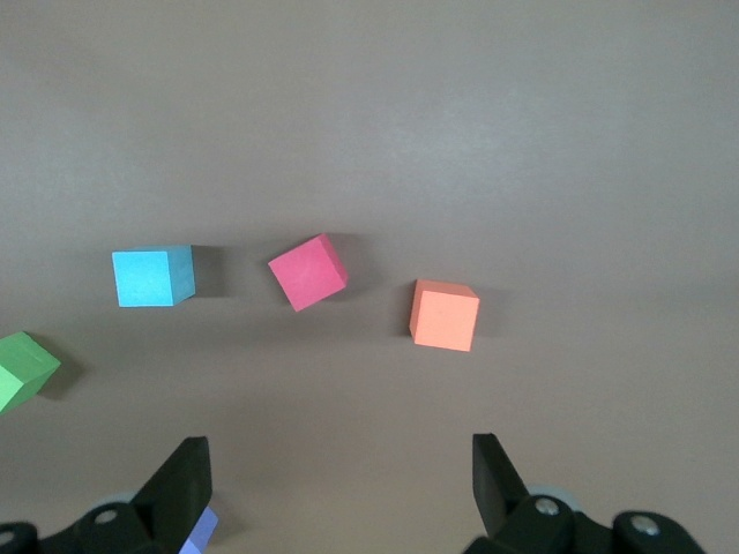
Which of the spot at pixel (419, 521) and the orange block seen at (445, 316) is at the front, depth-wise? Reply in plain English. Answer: Looks like the orange block seen at (445, 316).
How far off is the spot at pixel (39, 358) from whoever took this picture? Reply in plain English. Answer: 52.7 centimeters from the camera.
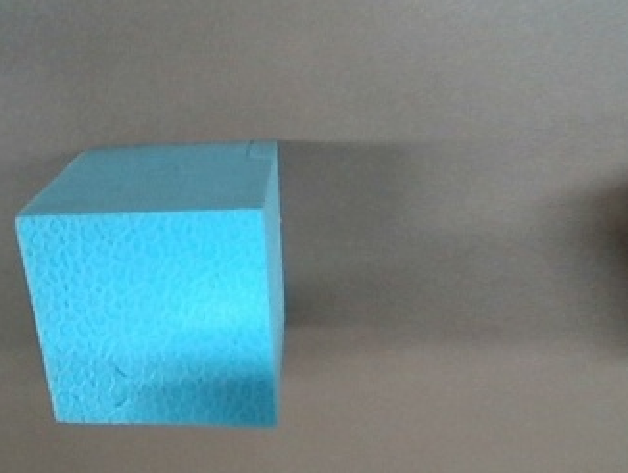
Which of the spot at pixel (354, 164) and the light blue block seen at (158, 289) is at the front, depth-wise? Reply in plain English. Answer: Looks like the light blue block seen at (158, 289).
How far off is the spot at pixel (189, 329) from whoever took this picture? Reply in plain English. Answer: 17.2 centimeters from the camera.
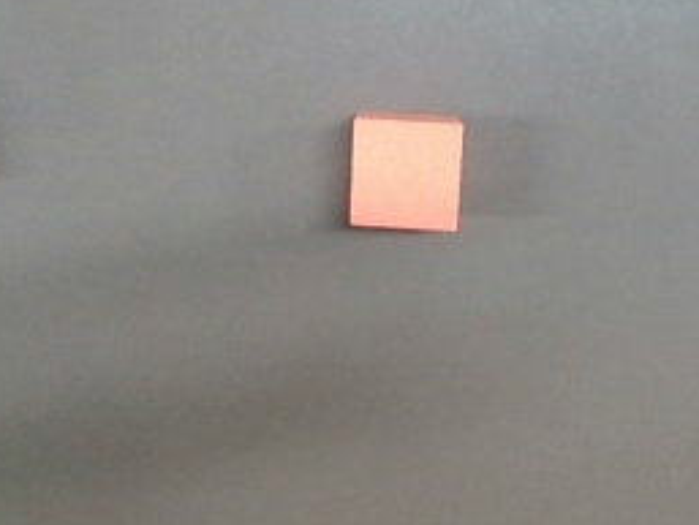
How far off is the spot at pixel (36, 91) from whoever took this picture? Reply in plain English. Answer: 63.4 centimeters from the camera.
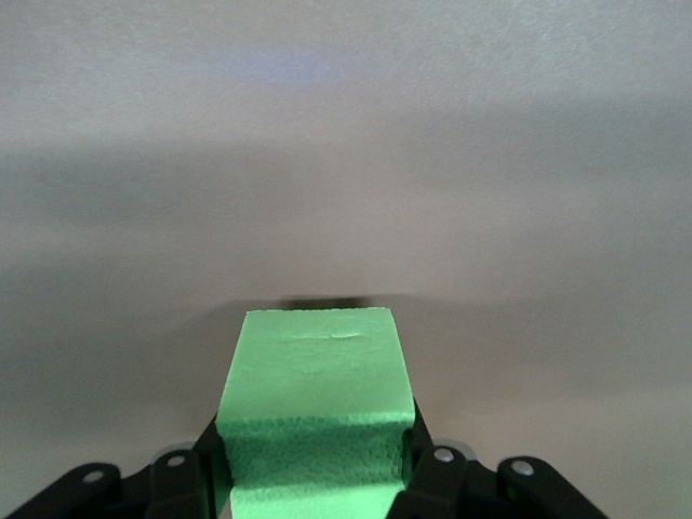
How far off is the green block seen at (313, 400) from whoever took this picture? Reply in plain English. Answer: 12.4 centimeters from the camera.
